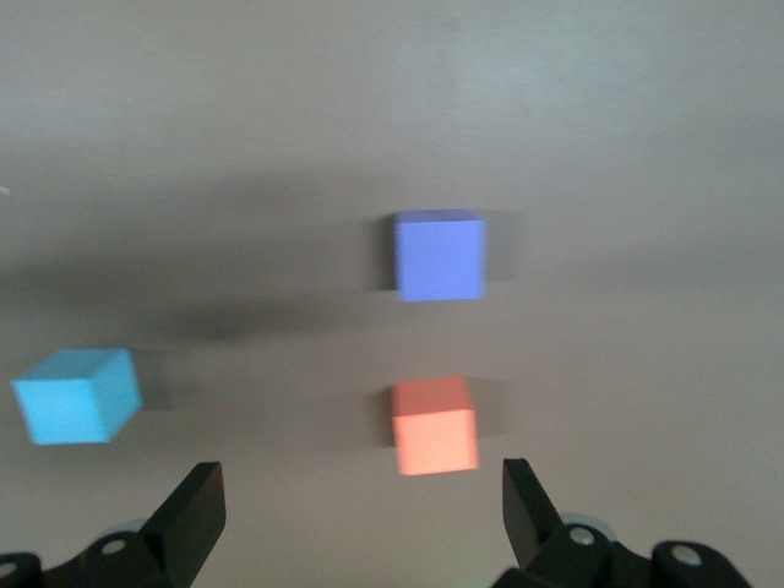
Input: With the photo rotated by one half turn, is the sky-blue block seen at (80, 397) to the left or right of the orange block seen at (434, 419)?
1: right
2: left
Output: 1
Input: Suppose this photo were printed on window glass so it reads correctly from indoors. Seen from indoors, is the sky-blue block seen at (80, 397) to the left or right of the orange block seen at (434, 419)?
1: left
2: right
Output: 1
Input: If the photo is revealed on screen with an upward wipe, which of the sky-blue block seen at (80, 397) or the blue block seen at (439, 244) shows up first?
1: the blue block
2: the sky-blue block
Output: 2
